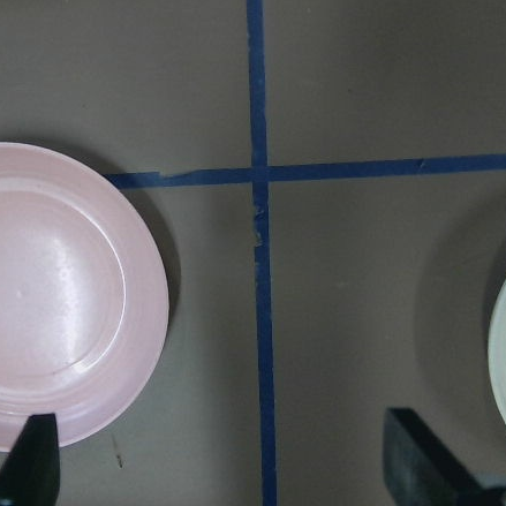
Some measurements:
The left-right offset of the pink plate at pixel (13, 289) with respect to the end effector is twelve centimetres to the left.
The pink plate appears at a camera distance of thirty-six centimetres.
